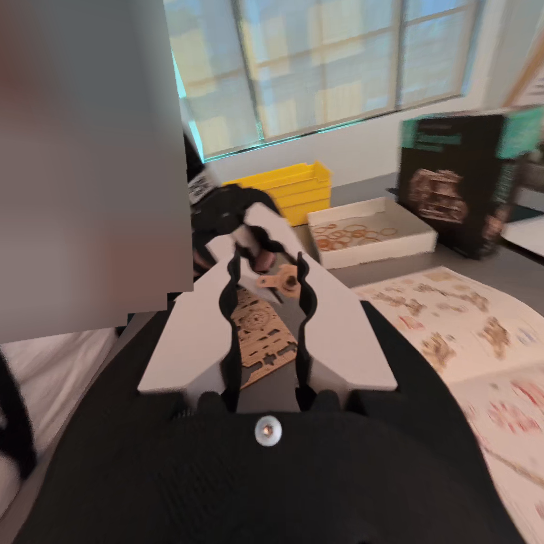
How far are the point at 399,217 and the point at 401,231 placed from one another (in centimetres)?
4.1

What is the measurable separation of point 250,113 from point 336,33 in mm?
1063

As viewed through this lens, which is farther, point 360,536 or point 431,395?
point 431,395

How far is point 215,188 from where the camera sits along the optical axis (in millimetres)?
265

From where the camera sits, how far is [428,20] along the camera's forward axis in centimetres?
217.3

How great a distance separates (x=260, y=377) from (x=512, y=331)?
0.23 metres

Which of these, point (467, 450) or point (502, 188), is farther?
point (502, 188)

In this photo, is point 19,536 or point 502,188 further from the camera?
point 502,188

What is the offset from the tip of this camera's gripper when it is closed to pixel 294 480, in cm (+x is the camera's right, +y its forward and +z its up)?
(0.6, -11.0, -5.3)

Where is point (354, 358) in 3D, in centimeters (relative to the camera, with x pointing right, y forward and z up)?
(2.5, 7.0, -2.7)

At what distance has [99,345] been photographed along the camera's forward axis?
29.7cm

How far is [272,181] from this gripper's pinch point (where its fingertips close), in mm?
565

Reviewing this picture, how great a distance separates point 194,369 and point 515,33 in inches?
148.48

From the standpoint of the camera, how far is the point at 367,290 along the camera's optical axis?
0.30 m

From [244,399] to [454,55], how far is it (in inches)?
143.79

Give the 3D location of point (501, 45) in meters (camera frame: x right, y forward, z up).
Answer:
(2.241, 2.224, 2.210)

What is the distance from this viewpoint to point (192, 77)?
2.27 metres

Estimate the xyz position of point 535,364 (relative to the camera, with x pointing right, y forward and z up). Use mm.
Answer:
(218, 188, -76)

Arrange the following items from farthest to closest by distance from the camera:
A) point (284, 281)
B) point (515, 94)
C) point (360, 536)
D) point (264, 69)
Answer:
point (264, 69)
point (515, 94)
point (284, 281)
point (360, 536)

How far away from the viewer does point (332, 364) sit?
0.225 feet

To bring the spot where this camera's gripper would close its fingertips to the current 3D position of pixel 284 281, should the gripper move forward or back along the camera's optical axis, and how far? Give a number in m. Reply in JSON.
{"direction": "forward", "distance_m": 0.022}

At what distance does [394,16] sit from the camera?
7.039 ft

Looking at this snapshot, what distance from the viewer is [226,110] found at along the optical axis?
7.962 ft

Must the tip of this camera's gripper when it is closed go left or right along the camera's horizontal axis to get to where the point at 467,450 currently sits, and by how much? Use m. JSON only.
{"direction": "right", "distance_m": 0.045}

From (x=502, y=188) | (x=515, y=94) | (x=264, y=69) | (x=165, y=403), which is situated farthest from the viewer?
(x=264, y=69)

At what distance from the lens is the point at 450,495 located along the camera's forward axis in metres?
0.04

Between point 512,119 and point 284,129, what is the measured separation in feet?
8.97
